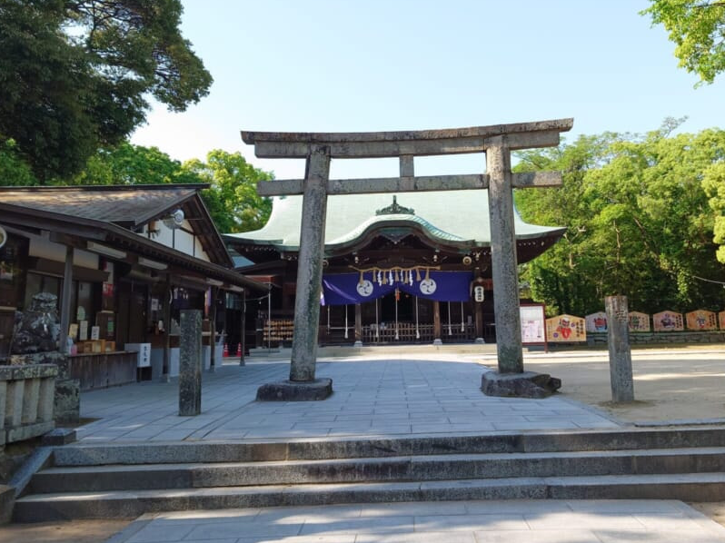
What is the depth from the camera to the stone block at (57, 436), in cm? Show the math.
Opposite edges: (41, 438), (76, 438)
Physical size across the line of sight ~ 32.9 cm
Apparent size = 76 - 41 = 35 px
Focal length ~ 540 px
Depth = focal length * physical size / apparent size = 540 * 32.9 / 35 = 507.6 cm
